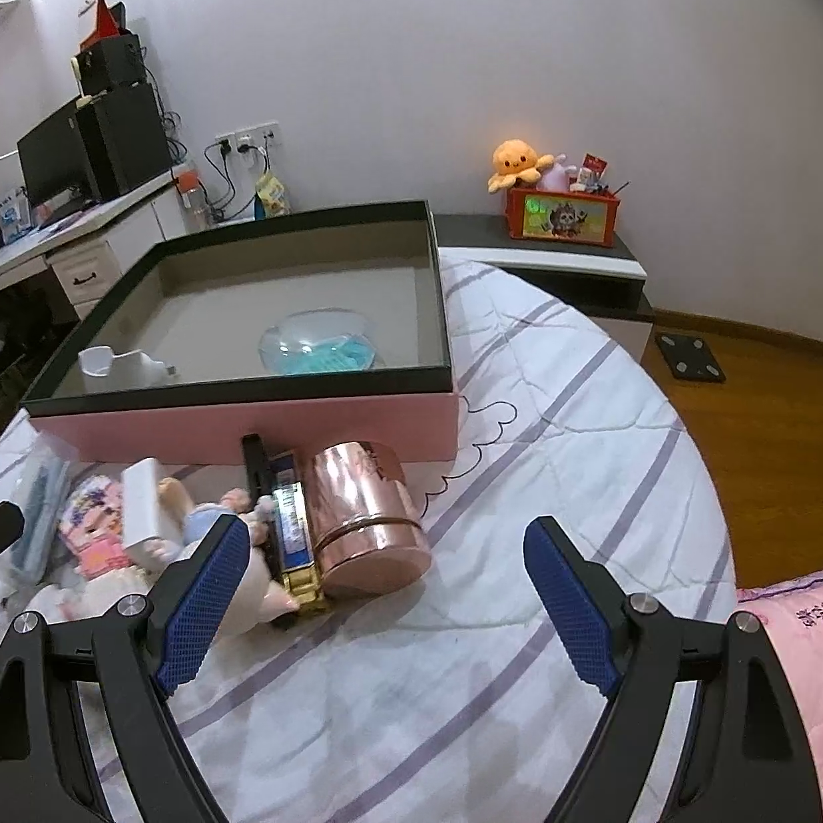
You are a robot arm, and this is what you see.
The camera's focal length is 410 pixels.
**Question:** If a slot were cut just big enough for the rose-gold metal jar at column 371, row 547 to pass through lying flat, could the box at column 571, row 217 also pass through it?
**Answer:** No.

**Question:** If a gripper carried one of them right in front of its camera, which would leave more of the scene visible, the rose-gold metal jar at column 371, row 547 or the box at column 571, row 217?
**Answer:** The rose-gold metal jar.

